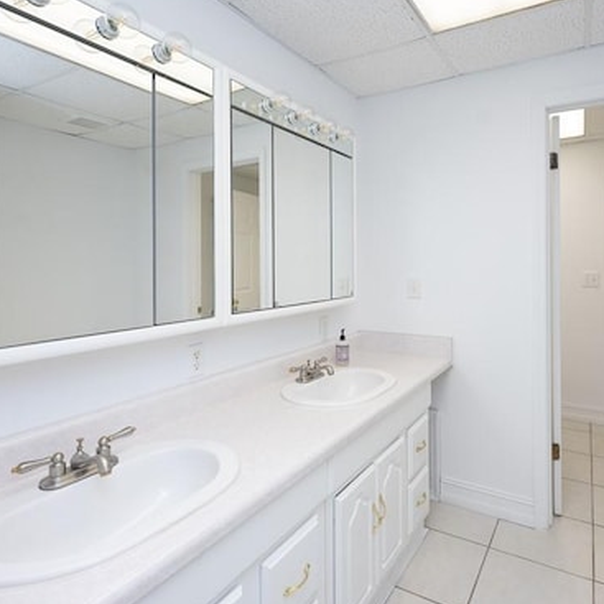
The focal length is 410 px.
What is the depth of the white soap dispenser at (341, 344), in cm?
208.0
